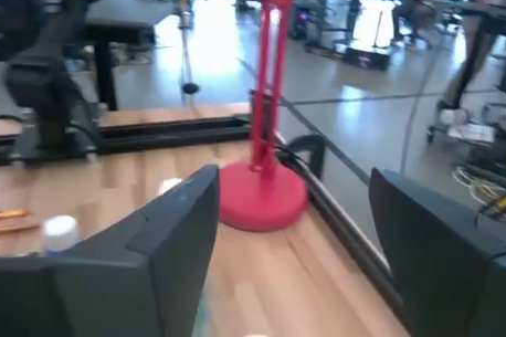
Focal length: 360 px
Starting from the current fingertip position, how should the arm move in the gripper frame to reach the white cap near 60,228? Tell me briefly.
The white cap near 60,228 is 19.7 centimeters to the left, 13.1 centimeters down and 17.5 centimeters forward.

